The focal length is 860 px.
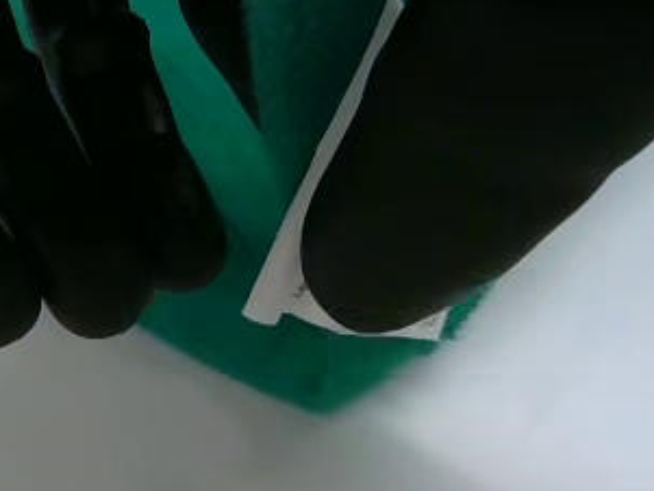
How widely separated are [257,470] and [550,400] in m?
0.067

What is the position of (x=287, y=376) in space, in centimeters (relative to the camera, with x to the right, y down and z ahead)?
(-0.9, 3.0, 19.3)

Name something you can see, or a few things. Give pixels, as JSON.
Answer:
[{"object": "white label", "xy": [285, 270]}]

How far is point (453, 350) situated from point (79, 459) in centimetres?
8.9

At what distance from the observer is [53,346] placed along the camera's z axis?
0.195 metres

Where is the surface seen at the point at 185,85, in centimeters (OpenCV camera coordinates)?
(-3.8, -4.3, 23.3)

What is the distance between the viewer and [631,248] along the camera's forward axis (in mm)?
216

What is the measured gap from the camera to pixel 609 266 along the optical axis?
0.213m

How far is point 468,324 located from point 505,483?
3.7cm

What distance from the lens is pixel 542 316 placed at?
8.11 inches

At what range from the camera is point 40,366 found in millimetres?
193

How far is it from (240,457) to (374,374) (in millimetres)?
36

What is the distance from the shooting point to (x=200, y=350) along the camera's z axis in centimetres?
19.6

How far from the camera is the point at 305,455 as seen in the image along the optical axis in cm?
18.7

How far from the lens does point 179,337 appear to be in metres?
0.197
